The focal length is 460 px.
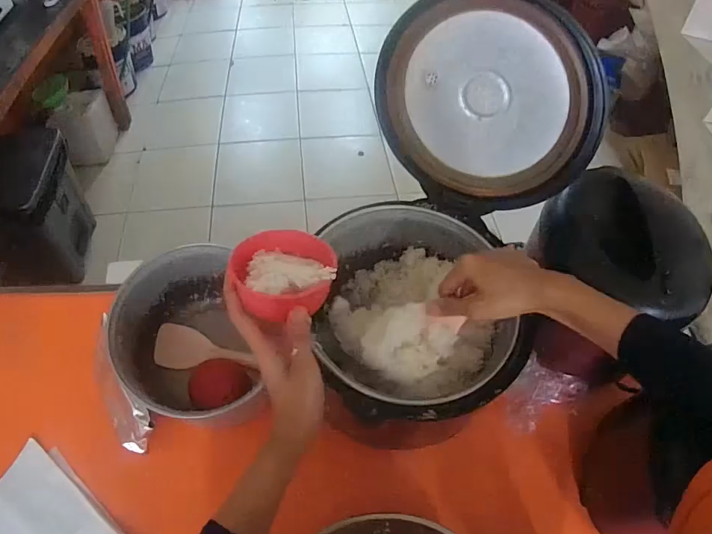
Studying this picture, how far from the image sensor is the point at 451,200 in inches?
21.15

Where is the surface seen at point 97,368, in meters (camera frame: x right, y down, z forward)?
(-0.357, 0.154, 0.558)

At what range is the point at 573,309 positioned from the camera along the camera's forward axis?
0.365m

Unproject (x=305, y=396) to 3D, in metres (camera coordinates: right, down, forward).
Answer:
(-0.042, 0.109, 0.371)

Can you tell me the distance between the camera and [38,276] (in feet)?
4.964

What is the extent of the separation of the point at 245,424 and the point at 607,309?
0.432m

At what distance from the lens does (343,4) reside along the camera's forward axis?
3.059m

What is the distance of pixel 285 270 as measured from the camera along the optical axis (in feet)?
1.280

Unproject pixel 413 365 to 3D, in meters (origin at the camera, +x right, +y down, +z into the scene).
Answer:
(0.053, 0.094, 0.427)

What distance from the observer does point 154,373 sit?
59.0cm

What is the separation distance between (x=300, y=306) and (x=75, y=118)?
6.622 feet

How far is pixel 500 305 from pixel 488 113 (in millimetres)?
227

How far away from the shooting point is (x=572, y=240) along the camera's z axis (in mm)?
509

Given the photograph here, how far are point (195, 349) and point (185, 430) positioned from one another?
125 millimetres

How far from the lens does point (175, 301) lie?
0.677 metres

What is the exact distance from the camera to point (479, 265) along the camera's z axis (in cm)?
42.0
